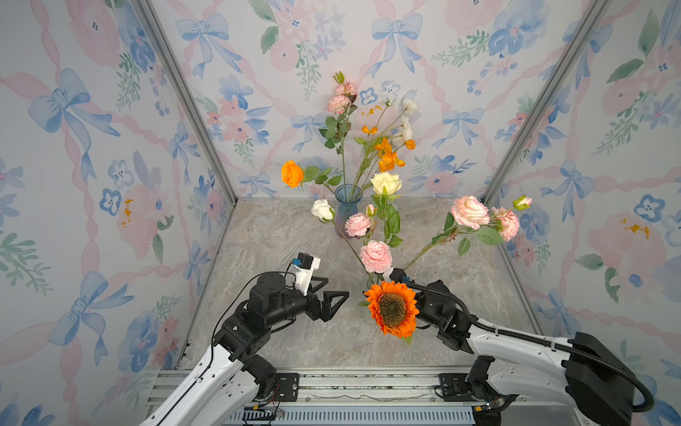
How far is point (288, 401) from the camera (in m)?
0.74
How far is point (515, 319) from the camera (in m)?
0.89
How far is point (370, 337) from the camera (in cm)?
84.9
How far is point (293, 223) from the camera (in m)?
1.14
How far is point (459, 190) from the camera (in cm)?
124.0
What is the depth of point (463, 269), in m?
1.01
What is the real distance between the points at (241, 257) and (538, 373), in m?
0.96
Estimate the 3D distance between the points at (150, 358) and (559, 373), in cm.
96.2
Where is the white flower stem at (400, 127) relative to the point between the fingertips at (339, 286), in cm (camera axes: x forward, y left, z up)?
20.0, -20.2, 48.6
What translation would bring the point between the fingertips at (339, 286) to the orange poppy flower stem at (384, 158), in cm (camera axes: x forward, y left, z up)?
14.6, -14.0, 36.7
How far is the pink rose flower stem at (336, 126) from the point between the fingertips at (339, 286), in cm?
52.3
